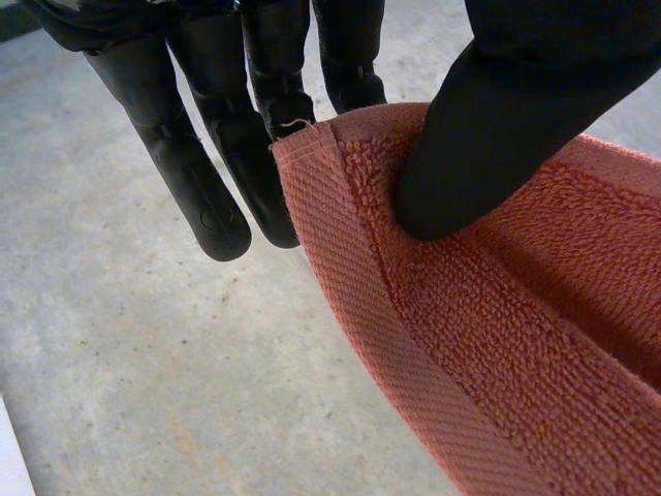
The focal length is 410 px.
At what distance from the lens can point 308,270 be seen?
31.27 inches

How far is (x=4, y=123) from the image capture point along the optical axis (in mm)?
954

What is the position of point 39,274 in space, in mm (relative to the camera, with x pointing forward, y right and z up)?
(785, -570, -45)

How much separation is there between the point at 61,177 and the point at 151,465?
641 mm

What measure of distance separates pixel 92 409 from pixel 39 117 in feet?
2.36

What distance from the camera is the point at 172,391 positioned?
2.265 feet

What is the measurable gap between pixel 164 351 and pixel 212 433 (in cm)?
16.8

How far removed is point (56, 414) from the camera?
2.211ft

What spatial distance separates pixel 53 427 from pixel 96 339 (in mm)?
151

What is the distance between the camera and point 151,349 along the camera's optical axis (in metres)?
0.72

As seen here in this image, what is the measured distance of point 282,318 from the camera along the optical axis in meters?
0.75

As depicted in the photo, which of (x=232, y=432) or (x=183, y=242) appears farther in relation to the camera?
(x=183, y=242)

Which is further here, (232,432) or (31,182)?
(31,182)

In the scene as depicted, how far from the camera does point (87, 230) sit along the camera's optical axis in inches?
32.58

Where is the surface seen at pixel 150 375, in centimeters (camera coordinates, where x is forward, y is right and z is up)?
(70.2, -31.5, -21.6)

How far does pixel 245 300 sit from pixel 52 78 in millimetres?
810

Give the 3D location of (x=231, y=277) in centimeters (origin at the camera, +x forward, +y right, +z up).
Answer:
(78.2, -19.2, -5.0)

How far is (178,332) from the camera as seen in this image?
735mm

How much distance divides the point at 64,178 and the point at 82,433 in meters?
0.54

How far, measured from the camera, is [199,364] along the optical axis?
0.71m

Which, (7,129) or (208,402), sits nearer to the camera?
(208,402)
